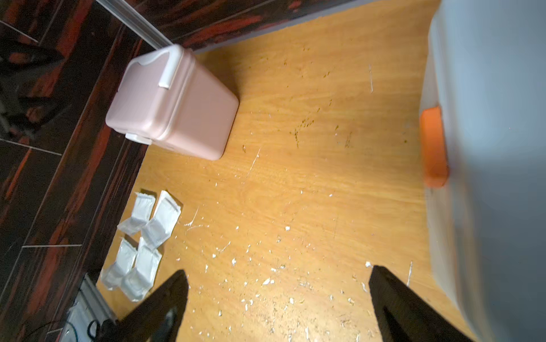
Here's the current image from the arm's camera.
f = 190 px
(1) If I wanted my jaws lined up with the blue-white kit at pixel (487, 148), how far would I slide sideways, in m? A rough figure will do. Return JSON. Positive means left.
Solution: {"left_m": -0.11}
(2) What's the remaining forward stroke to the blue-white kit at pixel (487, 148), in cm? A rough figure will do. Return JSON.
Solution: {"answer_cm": 3}
